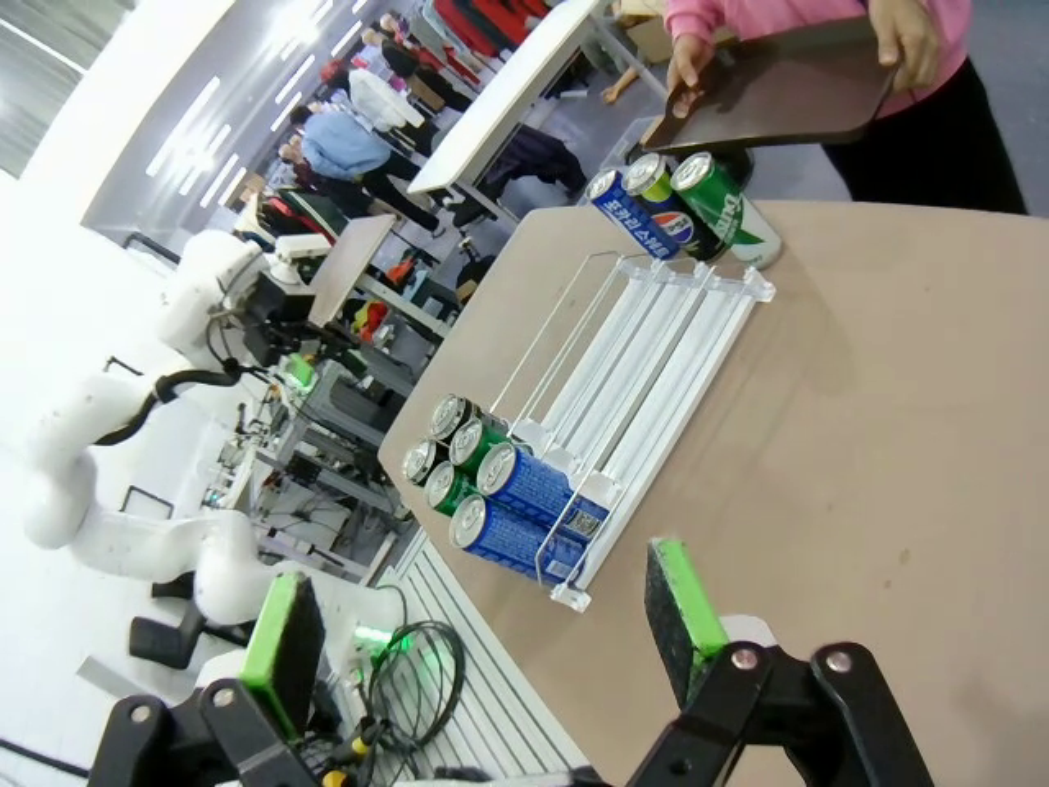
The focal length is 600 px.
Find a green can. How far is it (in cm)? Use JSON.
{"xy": [449, 487], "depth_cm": 58.2}
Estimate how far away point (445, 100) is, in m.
4.602
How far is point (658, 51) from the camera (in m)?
3.131
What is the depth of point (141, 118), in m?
3.454
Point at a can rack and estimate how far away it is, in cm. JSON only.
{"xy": [649, 359], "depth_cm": 65.6}
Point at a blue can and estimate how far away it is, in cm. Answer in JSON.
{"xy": [607, 195], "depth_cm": 66.9}
